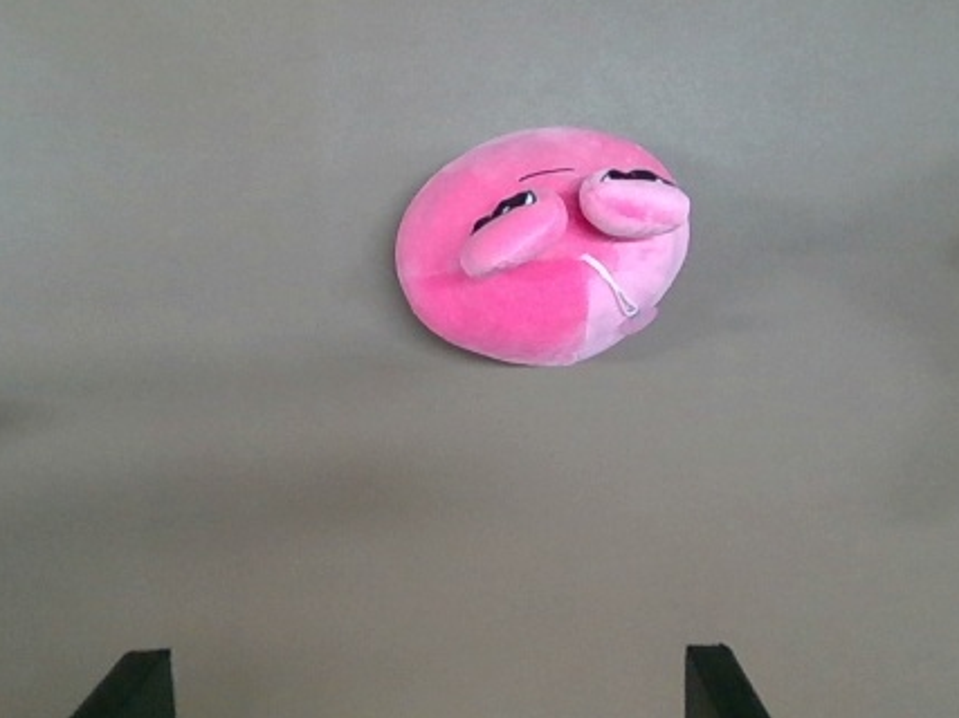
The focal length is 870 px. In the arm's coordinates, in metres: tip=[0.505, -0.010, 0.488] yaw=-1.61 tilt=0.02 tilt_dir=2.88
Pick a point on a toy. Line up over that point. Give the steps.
Toy: at (544, 241)
Going straight down, the gripper lands at: (468, 349)
Offset right in the image ≈ 0.045 m
Offset up in the image ≈ 0.073 m
Image right, in the arm's axes = (cos(yaw), sin(yaw)) = (cos(-1.61), sin(-1.61)) = (-0.039, -0.999)
Image up, in the arm's axes = (-sin(yaw), cos(yaw)) = (0.999, -0.039)
Move = offset right * image right + offset up * image up = 0.045 * (-0.039, -0.999) + 0.073 * (0.999, -0.039) = (0.071, -0.048) m
New position = tip + move = (0.505, -0.010) + (0.071, -0.048) = (0.576, -0.058) m
Distance to move = sqrt(0.071^2 + (-0.048)^2) = 0.086 m
Lined up before moving (within 0.02 m)? 0.086 >= 0.02, so no
